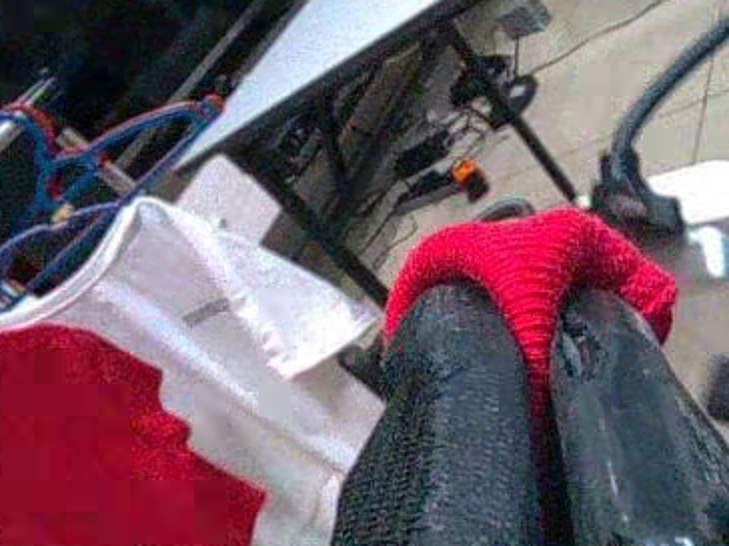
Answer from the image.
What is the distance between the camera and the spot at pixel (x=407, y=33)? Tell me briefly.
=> Its depth is about 83.4 centimetres.
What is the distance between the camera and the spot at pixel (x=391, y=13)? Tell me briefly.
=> Its depth is about 88.6 centimetres.
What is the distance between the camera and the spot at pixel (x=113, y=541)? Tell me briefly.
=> Its depth is about 84.2 centimetres.
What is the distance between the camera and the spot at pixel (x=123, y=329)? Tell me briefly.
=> Its depth is about 86.2 centimetres.
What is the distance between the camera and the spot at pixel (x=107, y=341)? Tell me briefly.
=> Its depth is about 81.6 centimetres.
